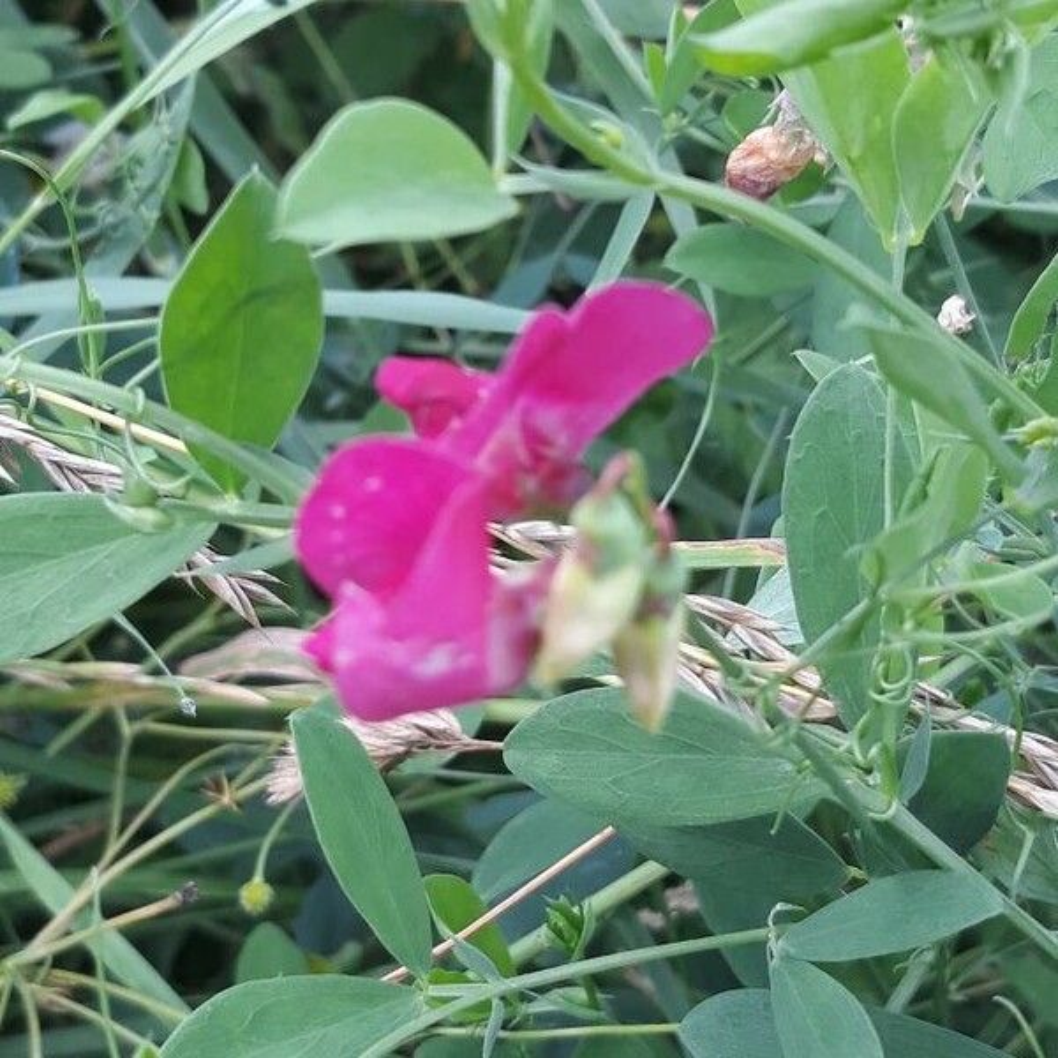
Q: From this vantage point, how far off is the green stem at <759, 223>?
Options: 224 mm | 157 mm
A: 224 mm
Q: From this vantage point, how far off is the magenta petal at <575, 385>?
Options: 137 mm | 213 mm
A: 213 mm
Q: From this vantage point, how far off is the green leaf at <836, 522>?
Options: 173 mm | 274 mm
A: 274 mm
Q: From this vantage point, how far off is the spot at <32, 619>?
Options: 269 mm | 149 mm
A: 269 mm
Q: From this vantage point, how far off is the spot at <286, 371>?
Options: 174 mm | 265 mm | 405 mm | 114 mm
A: 265 mm
